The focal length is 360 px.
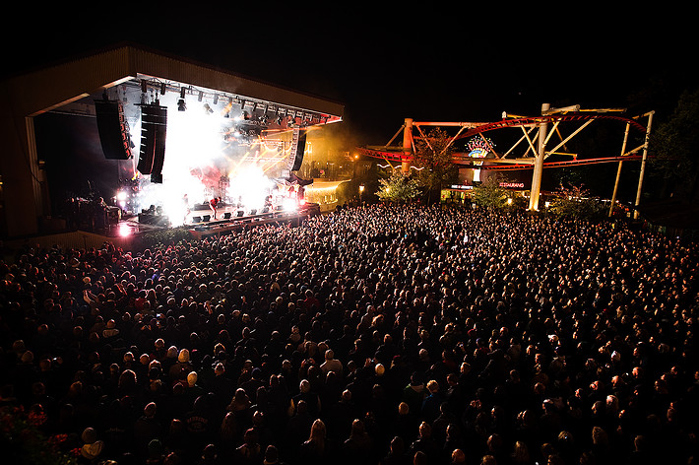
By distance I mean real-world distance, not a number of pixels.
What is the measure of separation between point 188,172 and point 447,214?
14.9 meters

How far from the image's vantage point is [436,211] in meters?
19.1

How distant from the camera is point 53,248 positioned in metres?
9.55

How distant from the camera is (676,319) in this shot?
6.32 m

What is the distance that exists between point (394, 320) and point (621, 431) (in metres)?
3.58

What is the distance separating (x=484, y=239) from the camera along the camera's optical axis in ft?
40.3

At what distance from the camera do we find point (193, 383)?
4285mm

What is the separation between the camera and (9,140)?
11.5 meters

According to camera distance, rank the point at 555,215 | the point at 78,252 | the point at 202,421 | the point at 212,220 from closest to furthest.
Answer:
1. the point at 202,421
2. the point at 78,252
3. the point at 212,220
4. the point at 555,215

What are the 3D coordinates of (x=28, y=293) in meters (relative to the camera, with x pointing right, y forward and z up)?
(-5.72, 6.33, -1.08)

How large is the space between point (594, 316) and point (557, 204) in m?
15.2

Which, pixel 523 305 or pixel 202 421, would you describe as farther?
pixel 523 305

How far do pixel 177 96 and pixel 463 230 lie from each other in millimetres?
13572

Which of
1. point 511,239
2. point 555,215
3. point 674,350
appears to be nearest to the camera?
point 674,350

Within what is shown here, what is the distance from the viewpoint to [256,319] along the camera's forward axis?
5.77 metres

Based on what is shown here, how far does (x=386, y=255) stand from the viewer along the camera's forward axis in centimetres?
1037

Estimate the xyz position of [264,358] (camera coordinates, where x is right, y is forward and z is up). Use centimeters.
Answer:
(-116, 486, -172)

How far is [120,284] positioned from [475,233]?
11.3 metres

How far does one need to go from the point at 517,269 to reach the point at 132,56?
11713mm

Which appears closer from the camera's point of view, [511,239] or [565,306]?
[565,306]

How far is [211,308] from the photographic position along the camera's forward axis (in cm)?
645

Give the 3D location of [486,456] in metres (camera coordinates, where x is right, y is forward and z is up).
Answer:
(1.24, 3.21, -2.02)

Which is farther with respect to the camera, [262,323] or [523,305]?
[523,305]
